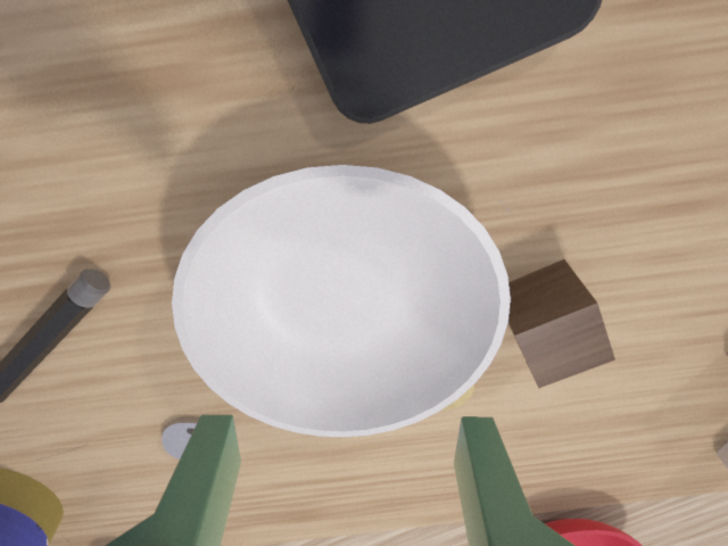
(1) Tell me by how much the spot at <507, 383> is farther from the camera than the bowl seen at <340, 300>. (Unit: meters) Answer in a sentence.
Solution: The difference in camera distance, the spot at <507, 383> minus the bowl seen at <340, 300>, is 0.031 metres.
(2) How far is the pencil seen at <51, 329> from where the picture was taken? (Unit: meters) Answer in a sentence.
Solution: In camera coordinates, the pencil seen at <51, 329> has a depth of 0.170 metres.
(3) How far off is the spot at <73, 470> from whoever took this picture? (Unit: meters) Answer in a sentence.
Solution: By my estimate, the spot at <73, 470> is 0.223 metres from the camera.
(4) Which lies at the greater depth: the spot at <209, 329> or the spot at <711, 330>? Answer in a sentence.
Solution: Between the spot at <209, 329> and the spot at <711, 330>, the more distant from the lens is the spot at <711, 330>.
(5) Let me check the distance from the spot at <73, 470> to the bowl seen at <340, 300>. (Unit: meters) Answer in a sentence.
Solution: The estimated distance from the bowl seen at <340, 300> to the spot at <73, 470> is 0.153 metres.
